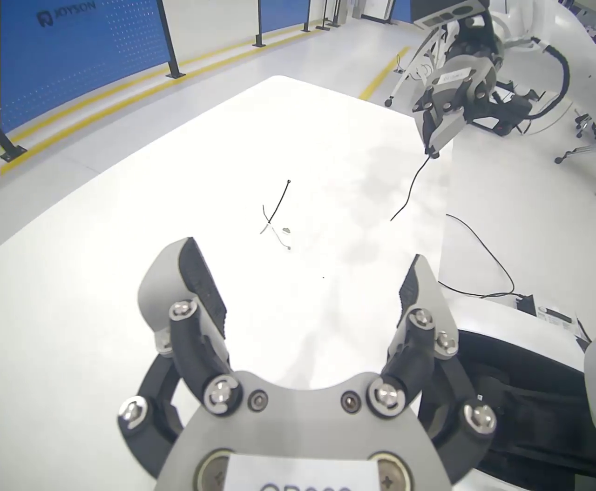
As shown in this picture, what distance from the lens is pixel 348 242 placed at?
356mm

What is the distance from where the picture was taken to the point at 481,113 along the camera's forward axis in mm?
231

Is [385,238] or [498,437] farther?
[498,437]

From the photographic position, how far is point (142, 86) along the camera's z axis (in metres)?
1.77

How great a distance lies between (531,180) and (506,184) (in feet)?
0.95

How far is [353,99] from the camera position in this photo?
0.64m

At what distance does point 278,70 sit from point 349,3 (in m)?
2.85

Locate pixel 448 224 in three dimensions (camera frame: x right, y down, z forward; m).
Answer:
(0.821, -0.119, 1.229)

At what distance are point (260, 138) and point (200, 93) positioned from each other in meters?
1.89

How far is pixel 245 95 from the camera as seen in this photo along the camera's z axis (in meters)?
0.60

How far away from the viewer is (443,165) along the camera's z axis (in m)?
0.50

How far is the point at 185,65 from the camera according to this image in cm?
204.0

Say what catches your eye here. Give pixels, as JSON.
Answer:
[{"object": "zip tie", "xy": [412, 185]}]

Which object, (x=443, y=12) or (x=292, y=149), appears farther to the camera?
(x=292, y=149)

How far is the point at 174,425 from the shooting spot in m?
0.07

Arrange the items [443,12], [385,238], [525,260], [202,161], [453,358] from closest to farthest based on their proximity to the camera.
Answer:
[453,358] < [443,12] < [385,238] < [202,161] < [525,260]

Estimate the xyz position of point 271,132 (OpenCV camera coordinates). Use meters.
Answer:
(-0.070, -0.264, 0.511)

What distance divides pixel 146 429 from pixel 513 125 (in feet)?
9.08
